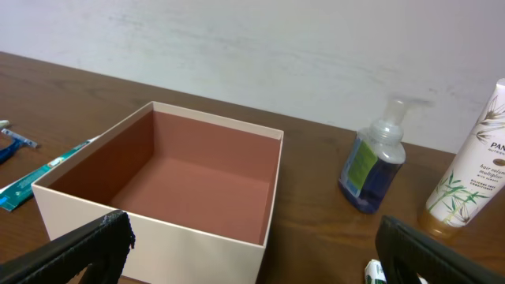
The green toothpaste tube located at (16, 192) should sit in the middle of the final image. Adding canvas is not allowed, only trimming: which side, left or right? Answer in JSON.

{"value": "right"}

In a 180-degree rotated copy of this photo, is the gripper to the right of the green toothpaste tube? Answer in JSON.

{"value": "no"}

